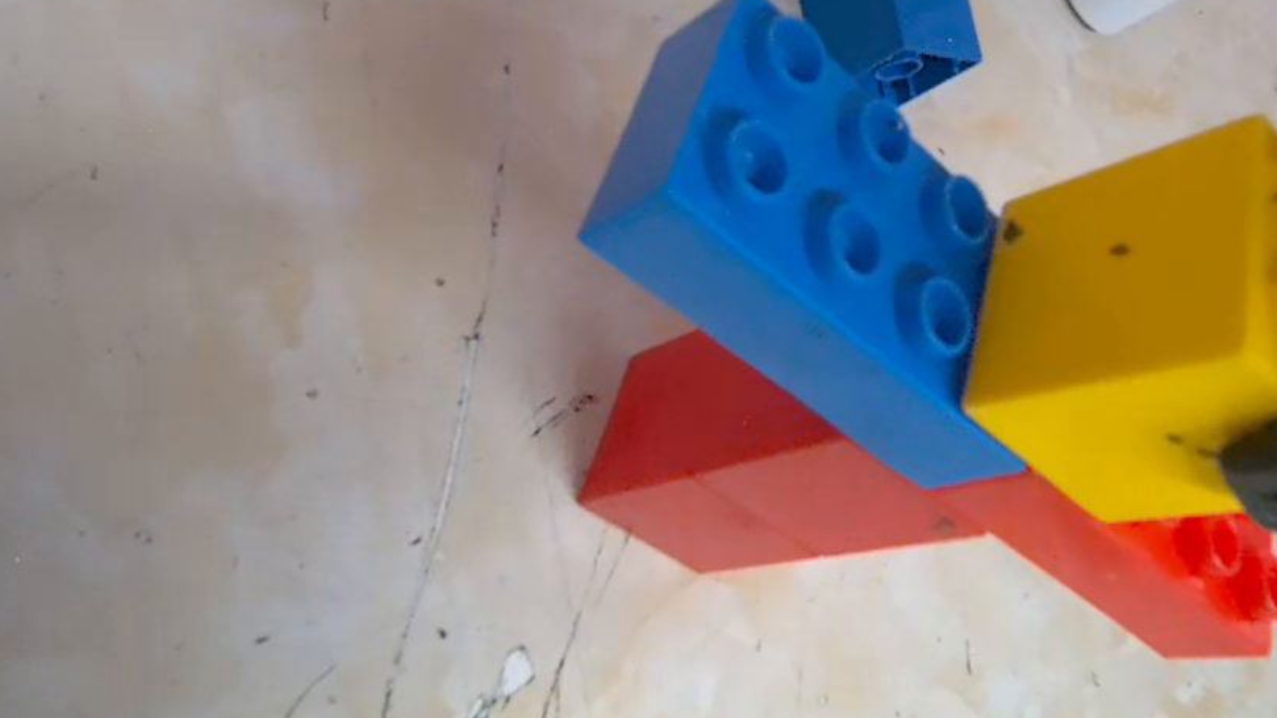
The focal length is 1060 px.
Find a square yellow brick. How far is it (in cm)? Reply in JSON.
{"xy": [1191, 296], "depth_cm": 11.7}
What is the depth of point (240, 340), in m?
0.172
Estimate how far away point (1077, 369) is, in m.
0.122
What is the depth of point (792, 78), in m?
0.127
